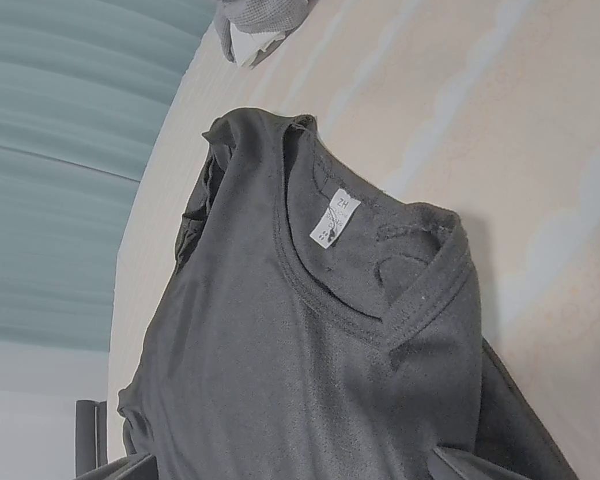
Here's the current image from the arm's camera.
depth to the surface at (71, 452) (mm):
1453
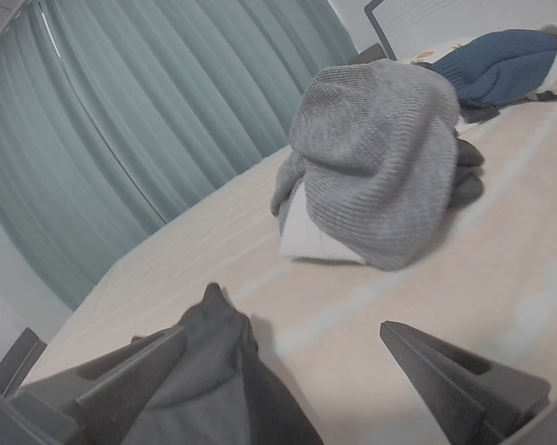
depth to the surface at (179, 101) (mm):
1090
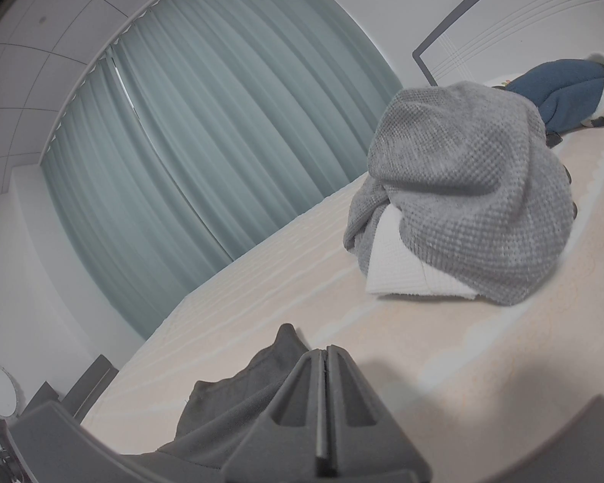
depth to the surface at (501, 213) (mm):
58
